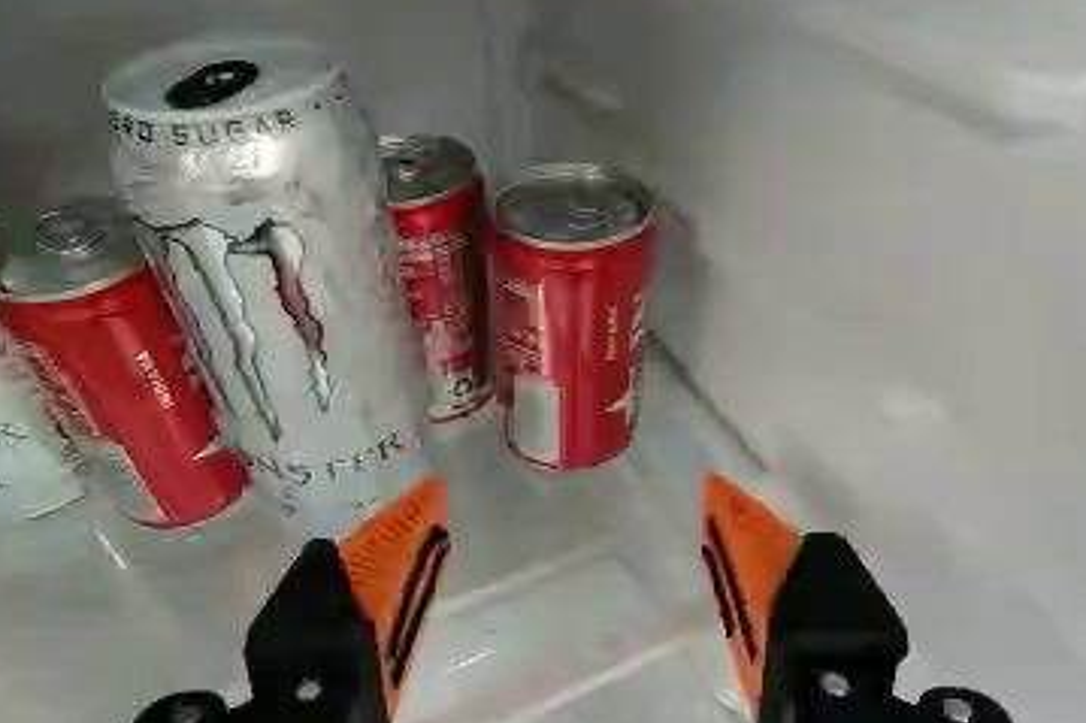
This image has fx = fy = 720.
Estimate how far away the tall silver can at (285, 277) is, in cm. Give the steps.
True size ~ 6.1 cm
Endpoints: (179, 322), (391, 233)
Apparent size = sqrt((391 - 179)**2 + (322 - 233)**2) = 230 px
Distance = focal length * true size / apparent size = 720 * 6.1 / 230 = 19.1 cm
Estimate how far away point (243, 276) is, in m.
0.180
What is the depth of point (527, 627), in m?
0.426
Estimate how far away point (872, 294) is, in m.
0.207
